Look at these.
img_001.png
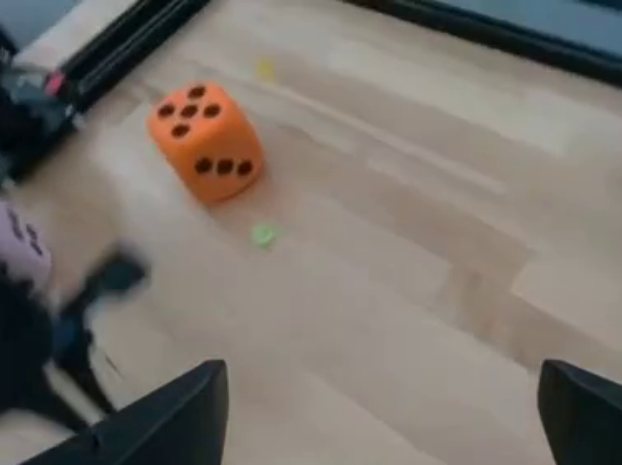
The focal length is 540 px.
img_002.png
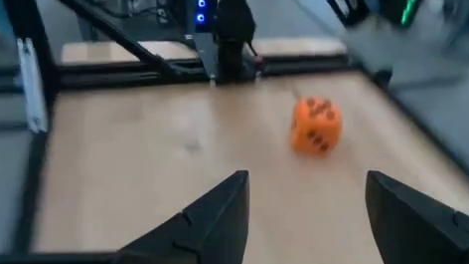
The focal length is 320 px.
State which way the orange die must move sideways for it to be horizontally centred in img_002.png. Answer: Left
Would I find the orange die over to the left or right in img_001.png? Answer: Left
